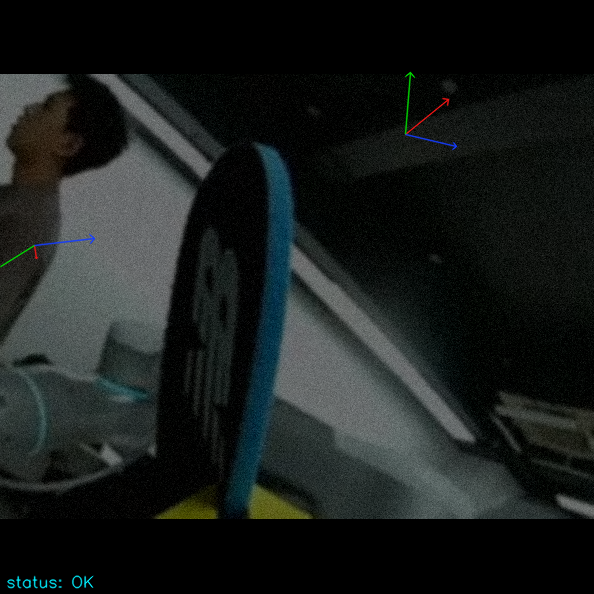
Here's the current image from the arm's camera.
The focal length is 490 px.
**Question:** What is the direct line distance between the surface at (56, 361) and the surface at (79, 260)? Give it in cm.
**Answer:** roughly 66 cm

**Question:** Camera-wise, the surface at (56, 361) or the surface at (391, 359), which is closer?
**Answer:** the surface at (56, 361)

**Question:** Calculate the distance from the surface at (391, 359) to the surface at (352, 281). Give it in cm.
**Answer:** roughly 83 cm

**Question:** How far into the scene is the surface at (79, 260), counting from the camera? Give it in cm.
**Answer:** roughly 284 cm

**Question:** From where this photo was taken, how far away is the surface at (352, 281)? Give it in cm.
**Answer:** roughly 357 cm

